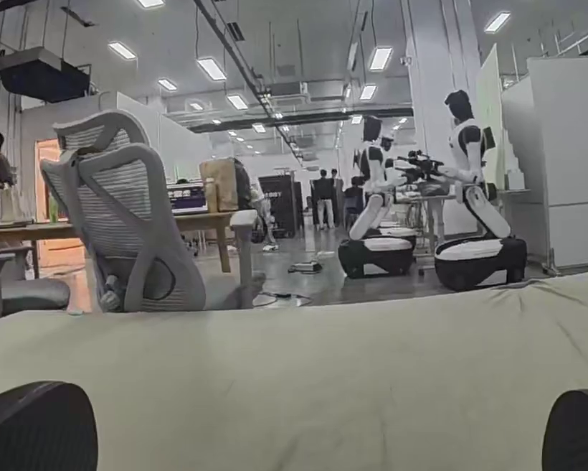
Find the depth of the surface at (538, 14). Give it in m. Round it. 6.0
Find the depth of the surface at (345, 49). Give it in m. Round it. 7.9
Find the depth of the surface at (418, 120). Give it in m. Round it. 5.8
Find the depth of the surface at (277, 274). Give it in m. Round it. 4.3
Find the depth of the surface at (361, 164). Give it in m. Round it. 3.8
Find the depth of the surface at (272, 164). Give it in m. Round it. 8.1
